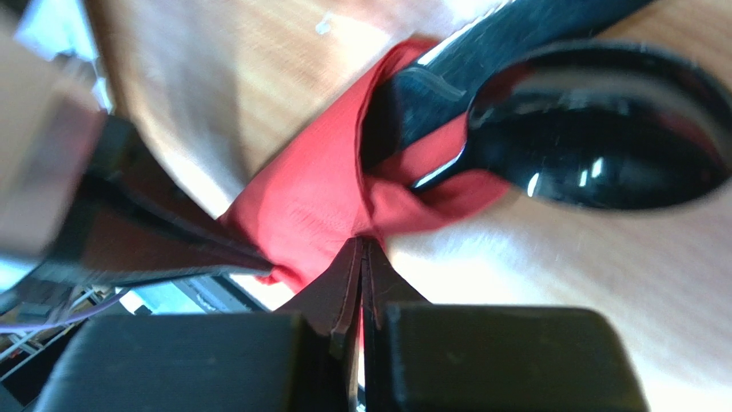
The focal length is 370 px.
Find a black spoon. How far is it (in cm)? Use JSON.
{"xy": [601, 118], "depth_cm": 6.7}
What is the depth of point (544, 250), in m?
0.110
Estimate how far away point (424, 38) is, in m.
0.092
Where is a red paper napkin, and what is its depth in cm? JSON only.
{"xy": [313, 202], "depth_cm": 13.8}
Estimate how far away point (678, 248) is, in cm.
8.7
